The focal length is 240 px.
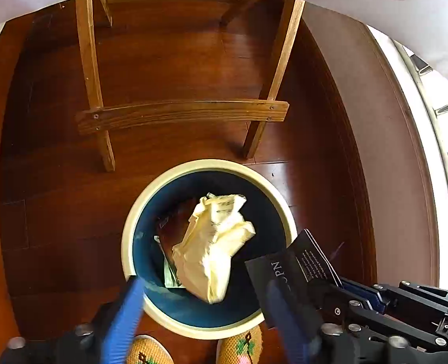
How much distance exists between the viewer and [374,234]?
0.678 meters

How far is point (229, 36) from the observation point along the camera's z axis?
803 millimetres

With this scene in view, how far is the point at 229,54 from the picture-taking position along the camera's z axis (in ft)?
2.560

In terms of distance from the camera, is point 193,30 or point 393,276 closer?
point 393,276

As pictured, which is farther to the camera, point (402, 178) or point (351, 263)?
point (351, 263)

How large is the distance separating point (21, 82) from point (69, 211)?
53.4 centimetres

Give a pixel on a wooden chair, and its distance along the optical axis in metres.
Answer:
(183, 112), 0.469 metres

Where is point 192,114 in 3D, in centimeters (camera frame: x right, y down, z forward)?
(-6.1, -13.6, 47.8)

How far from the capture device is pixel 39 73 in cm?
60.7

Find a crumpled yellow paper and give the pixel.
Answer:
(215, 243)

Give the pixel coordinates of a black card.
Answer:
(290, 271)

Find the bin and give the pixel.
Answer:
[132, 223]

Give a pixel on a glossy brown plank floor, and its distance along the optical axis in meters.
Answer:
(57, 188), 0.553 meters

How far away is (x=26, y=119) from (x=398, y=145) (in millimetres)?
1094

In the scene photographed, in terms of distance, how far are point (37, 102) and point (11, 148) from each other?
172 millimetres

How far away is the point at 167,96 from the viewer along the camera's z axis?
686 mm

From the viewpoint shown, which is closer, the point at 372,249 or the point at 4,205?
the point at 4,205

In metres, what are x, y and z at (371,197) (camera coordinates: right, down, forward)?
(0.481, 0.029, 0.691)

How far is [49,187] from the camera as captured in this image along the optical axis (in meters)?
0.548

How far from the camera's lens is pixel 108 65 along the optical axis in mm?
666

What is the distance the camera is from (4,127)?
0.540 m

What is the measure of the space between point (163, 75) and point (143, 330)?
74.2cm
